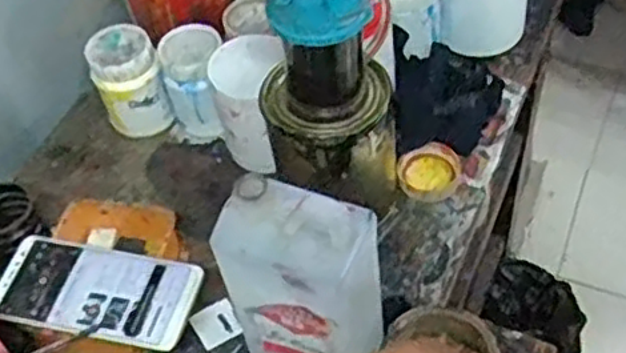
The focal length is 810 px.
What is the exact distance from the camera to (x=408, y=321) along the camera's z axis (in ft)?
2.089

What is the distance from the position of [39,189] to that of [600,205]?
1134mm

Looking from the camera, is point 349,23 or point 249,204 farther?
point 349,23

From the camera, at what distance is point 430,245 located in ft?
2.401

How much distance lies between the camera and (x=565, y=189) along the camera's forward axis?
1706mm

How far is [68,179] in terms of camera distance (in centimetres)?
82.4

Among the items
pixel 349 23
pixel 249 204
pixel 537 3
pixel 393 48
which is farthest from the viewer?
pixel 537 3

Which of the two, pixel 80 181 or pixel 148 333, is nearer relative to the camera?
pixel 148 333

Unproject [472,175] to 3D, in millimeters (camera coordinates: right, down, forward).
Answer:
(157, -1, 784)

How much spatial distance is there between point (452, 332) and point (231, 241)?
217 millimetres

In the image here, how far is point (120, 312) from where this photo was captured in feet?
2.153

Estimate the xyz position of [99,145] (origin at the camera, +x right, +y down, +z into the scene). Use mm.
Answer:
(-214, -31, 847)

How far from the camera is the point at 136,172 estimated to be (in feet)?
2.709

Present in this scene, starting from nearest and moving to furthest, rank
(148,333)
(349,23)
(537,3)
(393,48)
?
(349,23) → (148,333) → (393,48) → (537,3)

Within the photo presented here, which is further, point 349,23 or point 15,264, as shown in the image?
point 15,264

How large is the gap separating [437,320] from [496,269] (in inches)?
32.64

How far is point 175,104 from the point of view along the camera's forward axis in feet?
2.682

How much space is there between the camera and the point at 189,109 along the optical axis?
0.816 metres

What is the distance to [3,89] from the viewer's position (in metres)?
0.931

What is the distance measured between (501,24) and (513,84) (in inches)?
2.77

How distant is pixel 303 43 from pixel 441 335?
0.830ft

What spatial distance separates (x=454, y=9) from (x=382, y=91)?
20.2 centimetres

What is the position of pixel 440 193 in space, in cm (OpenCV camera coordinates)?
(12.1, 1.7, 76.1)
